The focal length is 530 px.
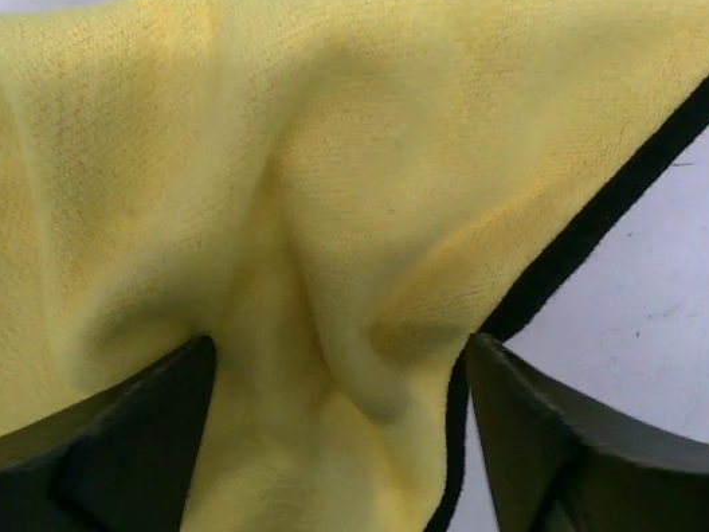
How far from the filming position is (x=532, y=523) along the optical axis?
9.5 centimetres

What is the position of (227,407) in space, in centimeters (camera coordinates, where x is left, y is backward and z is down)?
(3.7, -15.7, 4.2)

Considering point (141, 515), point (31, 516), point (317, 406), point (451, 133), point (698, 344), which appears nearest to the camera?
point (31, 516)

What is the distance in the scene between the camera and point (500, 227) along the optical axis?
14.6 cm

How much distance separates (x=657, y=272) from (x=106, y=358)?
188mm

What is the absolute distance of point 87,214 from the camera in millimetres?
119

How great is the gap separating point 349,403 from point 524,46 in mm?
113

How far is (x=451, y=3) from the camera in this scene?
0.396 feet

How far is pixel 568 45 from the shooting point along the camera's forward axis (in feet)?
0.427

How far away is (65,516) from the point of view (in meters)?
0.075

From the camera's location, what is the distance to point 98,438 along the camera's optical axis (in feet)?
0.274

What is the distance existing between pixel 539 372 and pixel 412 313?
46mm

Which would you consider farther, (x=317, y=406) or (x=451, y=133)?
(x=317, y=406)

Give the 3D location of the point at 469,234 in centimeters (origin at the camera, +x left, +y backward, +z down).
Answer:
(-3.2, -14.6, -0.9)

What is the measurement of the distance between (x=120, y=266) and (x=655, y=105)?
146mm

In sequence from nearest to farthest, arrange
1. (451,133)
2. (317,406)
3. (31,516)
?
1. (31,516)
2. (451,133)
3. (317,406)

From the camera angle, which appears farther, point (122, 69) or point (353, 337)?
point (353, 337)

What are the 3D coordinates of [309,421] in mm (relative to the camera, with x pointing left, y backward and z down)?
(14, -164, 48)

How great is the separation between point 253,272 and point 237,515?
0.076 m

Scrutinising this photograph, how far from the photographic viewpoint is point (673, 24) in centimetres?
13.5

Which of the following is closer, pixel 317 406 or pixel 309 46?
pixel 309 46

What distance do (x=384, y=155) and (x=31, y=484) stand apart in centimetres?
9.6

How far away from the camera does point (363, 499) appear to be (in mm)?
174
